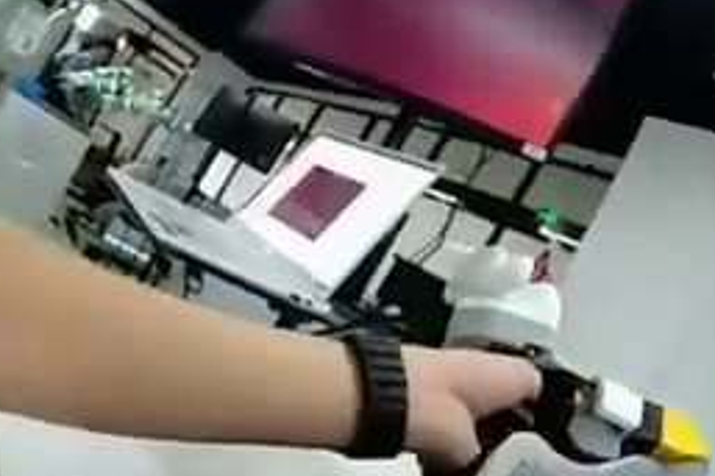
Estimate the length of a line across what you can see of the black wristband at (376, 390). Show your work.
Physical size ≈ 6.3 cm
Edge pixels: (375, 458), (377, 335)
Apparent size = sqrt((377 - 375)^2 + (458 - 335)^2) = 123 px
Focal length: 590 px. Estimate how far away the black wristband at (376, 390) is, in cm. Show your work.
Distance = focal length * physical size / apparent size = 590 * 6.3 / 123 = 30.2 cm
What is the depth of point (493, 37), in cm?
76.4
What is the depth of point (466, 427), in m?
0.31
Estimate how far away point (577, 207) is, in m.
4.03
